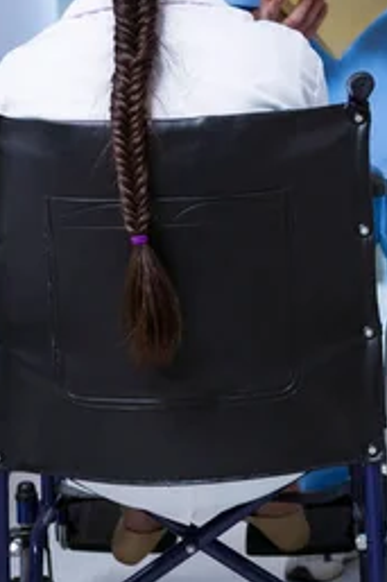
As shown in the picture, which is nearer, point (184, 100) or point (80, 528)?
point (184, 100)

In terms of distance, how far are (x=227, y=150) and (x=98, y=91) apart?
18 cm

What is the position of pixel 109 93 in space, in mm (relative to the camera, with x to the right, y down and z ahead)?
(-87, -204, 1461)

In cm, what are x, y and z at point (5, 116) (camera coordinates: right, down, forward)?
(-19, -17, 140)

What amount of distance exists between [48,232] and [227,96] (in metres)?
0.23

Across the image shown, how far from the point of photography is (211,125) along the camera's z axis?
1.36m

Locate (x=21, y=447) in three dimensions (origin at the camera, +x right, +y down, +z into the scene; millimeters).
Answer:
(-177, 161, 1458)

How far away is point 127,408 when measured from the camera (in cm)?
143

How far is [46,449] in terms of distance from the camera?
145 centimetres

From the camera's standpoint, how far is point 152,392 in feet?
4.66

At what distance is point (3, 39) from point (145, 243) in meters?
3.08

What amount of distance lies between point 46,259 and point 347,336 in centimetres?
31

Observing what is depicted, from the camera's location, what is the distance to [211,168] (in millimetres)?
1371

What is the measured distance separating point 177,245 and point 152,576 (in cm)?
45

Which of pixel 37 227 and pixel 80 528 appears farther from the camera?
pixel 80 528

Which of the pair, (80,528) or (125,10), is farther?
(80,528)

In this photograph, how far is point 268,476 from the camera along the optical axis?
4.79ft

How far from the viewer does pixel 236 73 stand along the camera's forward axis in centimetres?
145

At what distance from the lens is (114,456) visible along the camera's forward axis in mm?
1437

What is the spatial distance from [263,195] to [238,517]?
41cm

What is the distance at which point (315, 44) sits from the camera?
2.18 m
